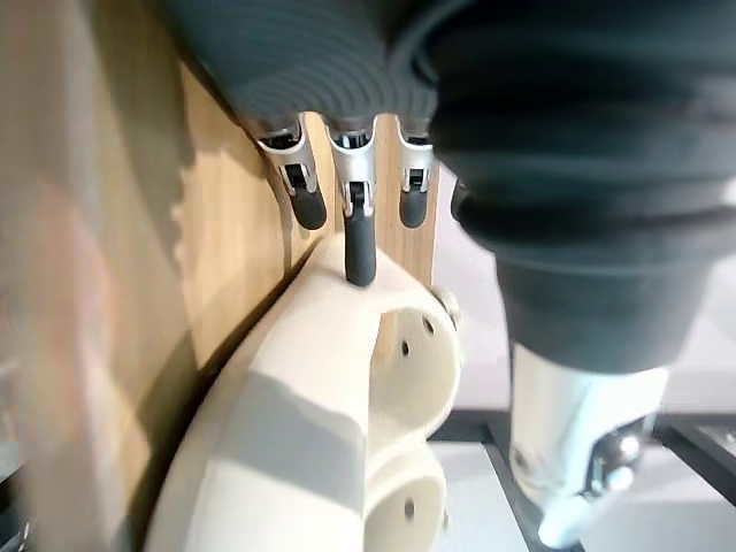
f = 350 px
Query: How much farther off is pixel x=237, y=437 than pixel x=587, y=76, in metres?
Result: Approx. 0.023 meters
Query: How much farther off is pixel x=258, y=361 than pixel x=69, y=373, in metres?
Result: Approx. 0.030 meters
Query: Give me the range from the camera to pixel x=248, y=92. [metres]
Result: Approx. 0.069 meters
